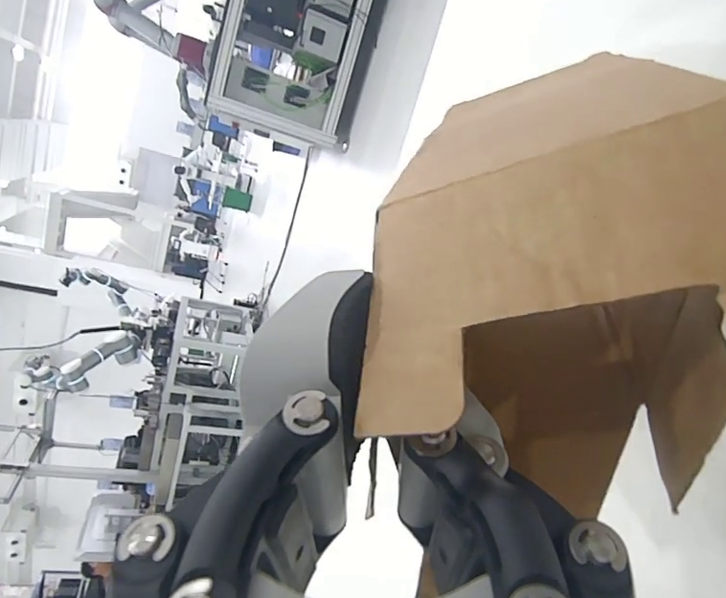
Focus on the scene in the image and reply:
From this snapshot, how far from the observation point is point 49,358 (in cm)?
364.1

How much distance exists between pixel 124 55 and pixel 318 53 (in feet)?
21.344

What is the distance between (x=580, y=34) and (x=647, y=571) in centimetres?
29.0

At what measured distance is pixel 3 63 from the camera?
7.326 m

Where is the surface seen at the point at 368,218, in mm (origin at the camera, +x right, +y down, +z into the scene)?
(29, -426, 2455)

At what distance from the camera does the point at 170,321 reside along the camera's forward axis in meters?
4.174

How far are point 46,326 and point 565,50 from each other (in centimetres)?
968.4

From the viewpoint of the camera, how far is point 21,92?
7.611 m

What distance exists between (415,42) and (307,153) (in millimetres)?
1923

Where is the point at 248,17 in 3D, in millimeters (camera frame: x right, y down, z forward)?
(-797, -1958, 3196)

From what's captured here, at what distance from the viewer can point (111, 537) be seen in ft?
11.835

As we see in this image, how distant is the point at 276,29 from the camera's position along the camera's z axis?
327.0 cm

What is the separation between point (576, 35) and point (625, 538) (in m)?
0.282

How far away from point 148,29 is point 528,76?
11.134 ft

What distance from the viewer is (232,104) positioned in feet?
9.364

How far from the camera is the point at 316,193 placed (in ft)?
11.762

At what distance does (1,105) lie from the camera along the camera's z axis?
7597mm

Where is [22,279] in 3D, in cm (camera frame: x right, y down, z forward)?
(-601.3, -34.3, 796.2)
